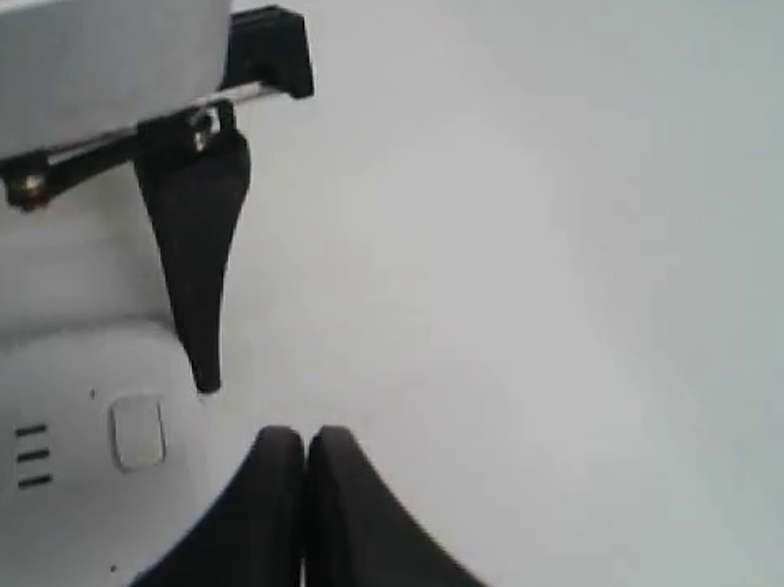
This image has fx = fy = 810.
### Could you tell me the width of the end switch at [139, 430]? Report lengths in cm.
Probably around 1.3 centimeters.

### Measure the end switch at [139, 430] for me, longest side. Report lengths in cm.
About 1.9 centimeters.

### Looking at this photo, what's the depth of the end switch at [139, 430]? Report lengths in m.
Roughly 0.206 meters from the viewpoint.

